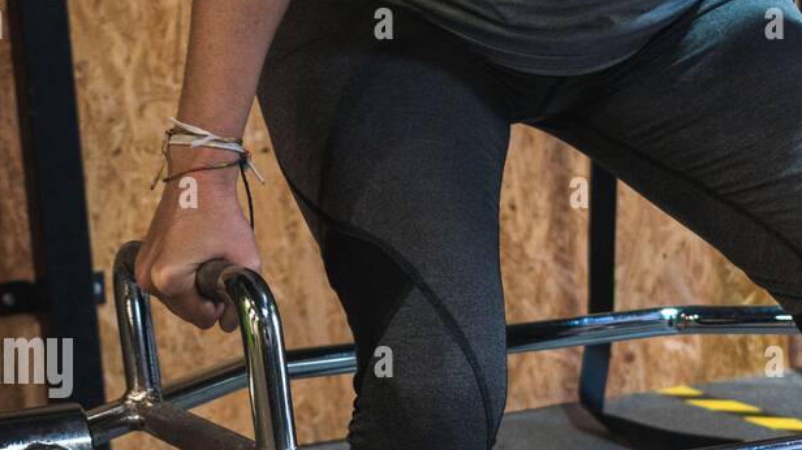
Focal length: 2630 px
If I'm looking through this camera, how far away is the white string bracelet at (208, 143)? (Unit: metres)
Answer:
Maybe 1.658 m.
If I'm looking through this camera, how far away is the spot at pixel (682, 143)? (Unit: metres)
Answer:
Maybe 1.850 m.
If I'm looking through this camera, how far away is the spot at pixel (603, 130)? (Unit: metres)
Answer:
Maybe 1.868 m.
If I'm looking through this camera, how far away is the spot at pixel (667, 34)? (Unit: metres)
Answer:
Maybe 1.837 m.
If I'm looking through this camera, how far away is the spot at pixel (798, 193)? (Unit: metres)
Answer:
Maybe 1.835 m.
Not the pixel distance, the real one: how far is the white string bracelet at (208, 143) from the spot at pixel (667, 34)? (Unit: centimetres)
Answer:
About 36.1 cm apart.
